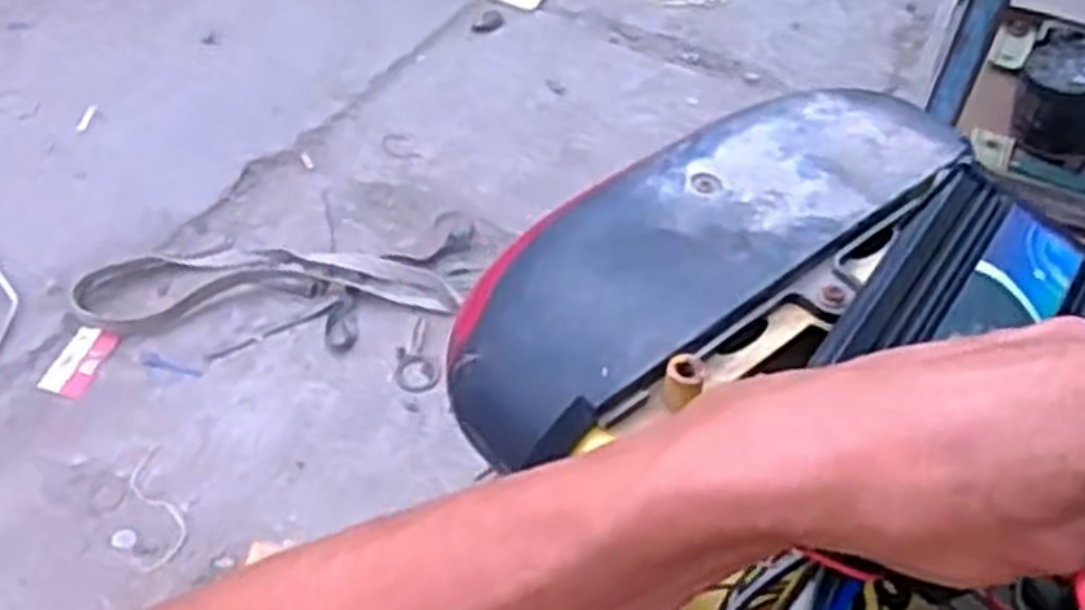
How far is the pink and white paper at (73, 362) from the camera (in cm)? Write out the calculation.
Edge pixels: (102, 329), (55, 394)
Physical span ≈ 8.8 cm
Span in the image = √((102 - 55)² + (394 - 329)²) = 80 px
Focal length ≈ 1080 px
Distance = focal length · physical span / span in the image = 1080 · 8.8 / 80 = 118.8 cm
